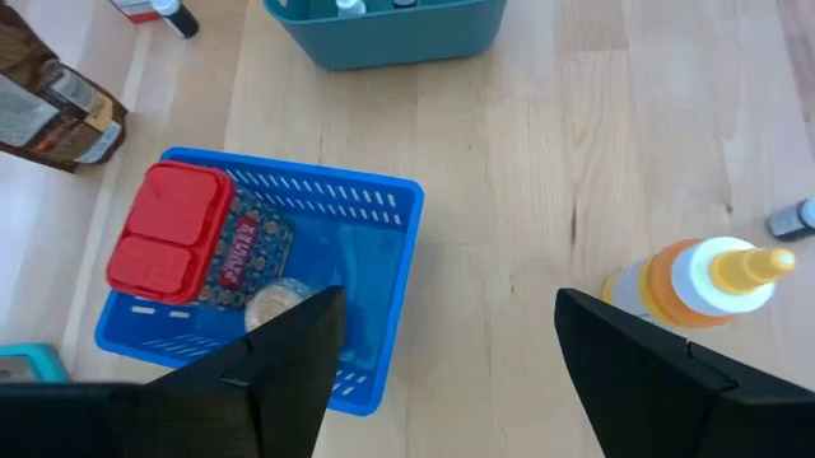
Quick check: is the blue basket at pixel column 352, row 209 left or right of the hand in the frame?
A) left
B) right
A

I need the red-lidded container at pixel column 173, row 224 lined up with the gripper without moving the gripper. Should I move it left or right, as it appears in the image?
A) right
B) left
A

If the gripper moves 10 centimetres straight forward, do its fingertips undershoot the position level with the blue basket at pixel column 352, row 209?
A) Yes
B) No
A

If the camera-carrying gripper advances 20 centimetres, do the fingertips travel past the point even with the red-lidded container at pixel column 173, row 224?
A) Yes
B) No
A

